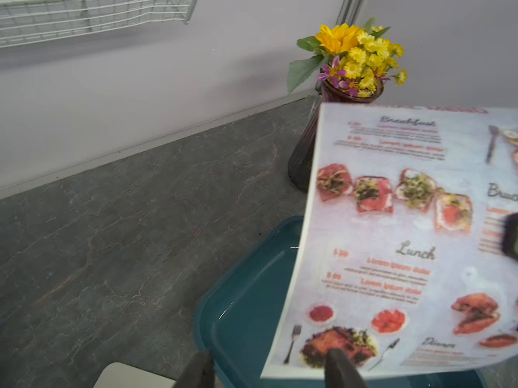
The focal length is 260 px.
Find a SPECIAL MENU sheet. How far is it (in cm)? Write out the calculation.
Location: (409, 292)
Edge pixels: (441, 371), (449, 107)
Size in the image = √((449 - 441)² + (371 - 107)²) = 264 px
True size ≈ 13.7 cm
Depth = focal length · true size / size in the image = 260 · 13.7 / 264 = 13.5 cm
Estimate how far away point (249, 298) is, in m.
0.42
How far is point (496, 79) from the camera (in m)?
0.46
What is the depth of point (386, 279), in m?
0.12
